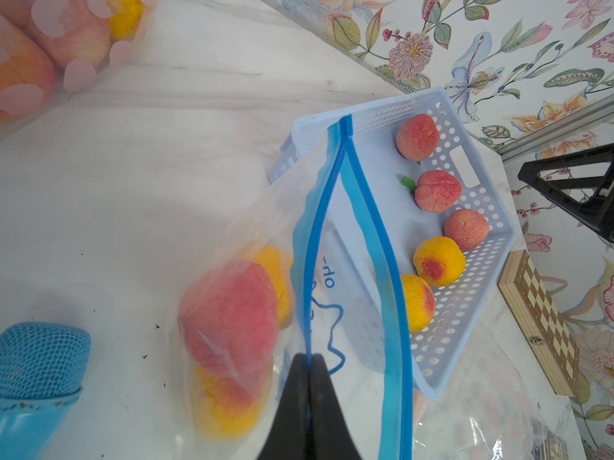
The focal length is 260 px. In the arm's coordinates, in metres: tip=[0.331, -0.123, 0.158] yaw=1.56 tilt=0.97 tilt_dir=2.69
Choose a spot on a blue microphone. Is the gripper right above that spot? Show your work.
Blue microphone: pixel (19, 382)
Spot straight below the gripper: (213, 349)
Gap right in the picture ≈ -0.100 m
Gap up in the picture ≈ -0.009 m
Picture right, in the arm's axes = (cos(yaw), sin(yaw)) = (cos(1.56), sin(1.56)) = (0.011, 1.000)
Picture up, in the arm's axes = (-sin(yaw), cos(yaw)) = (-1.000, 0.011)
Move = gap right · picture right + gap up · picture up = -0.100 · (0.011, 1.000) + (-0.009) · (-1.000, 0.011) = (0.008, -0.100) m
Goal = tip + move = (0.331, -0.123) + (0.008, -0.100) = (0.339, -0.223) m
Distance to move = √(0.008² + (-0.100)²) = 0.100 m
Lined up (within 0.02 m)? 0.100 ≥ 0.02, so no
